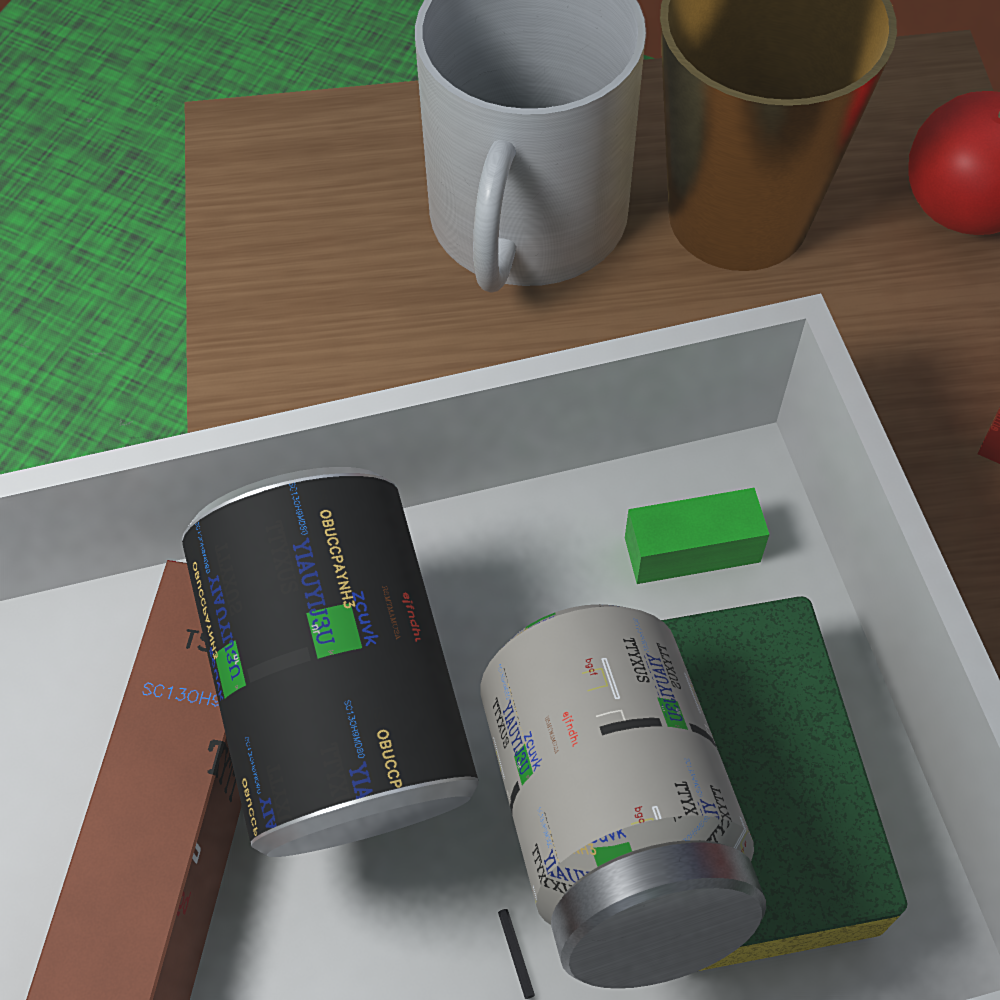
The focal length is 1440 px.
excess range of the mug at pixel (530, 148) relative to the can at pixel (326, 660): 13.0 centimeters
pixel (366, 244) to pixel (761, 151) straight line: 18.7 centimeters
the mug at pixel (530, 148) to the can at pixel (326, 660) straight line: 23.6 centimeters
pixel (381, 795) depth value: 42.2 centimeters
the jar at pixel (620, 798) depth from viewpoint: 40.5 centimeters
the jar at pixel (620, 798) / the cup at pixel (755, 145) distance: 27.8 centimeters
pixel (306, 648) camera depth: 43.4 centimeters
